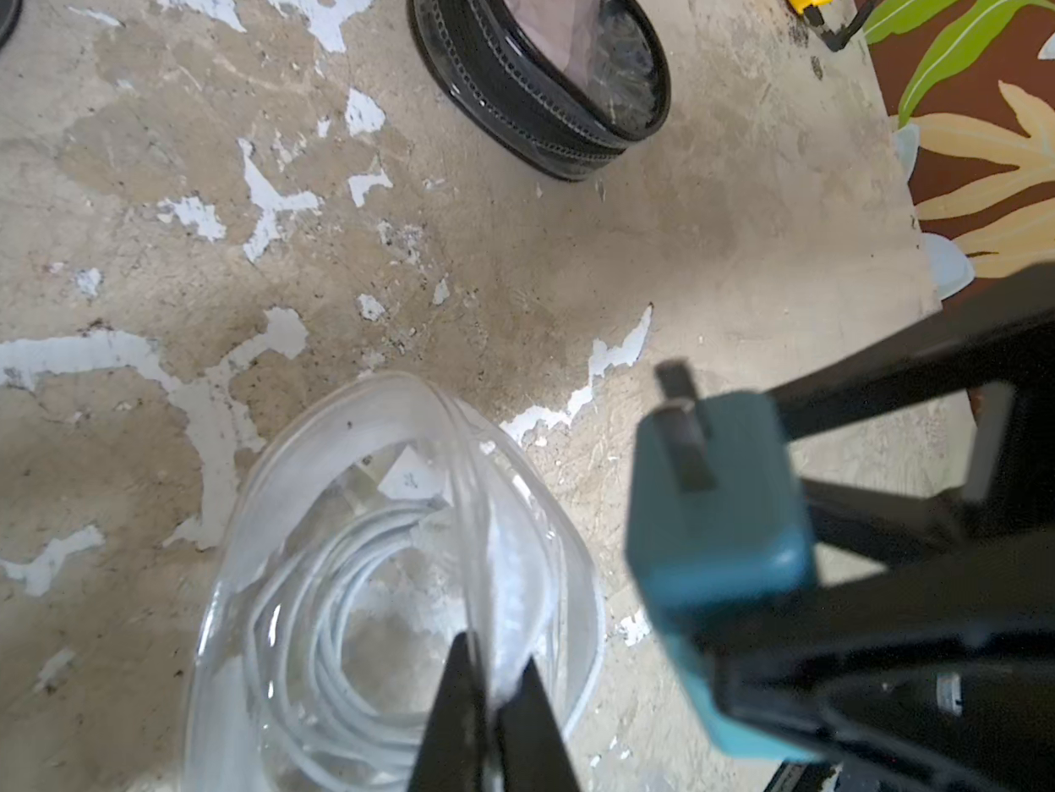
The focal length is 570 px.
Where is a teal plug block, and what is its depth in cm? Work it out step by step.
Pixel: (719, 546)
Endpoints: (640, 591), (815, 570)
Size in pixels = sqrt((815 - 640)^2 + (591 - 570)^2) = 176 px
Physical size ≈ 2.4 cm
Depth = focal length * physical size / size in pixels = 570 * 2.4 / 176 = 7.8 cm
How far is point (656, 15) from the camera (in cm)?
30.5
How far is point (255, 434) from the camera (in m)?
0.147
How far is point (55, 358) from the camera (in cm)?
12.5
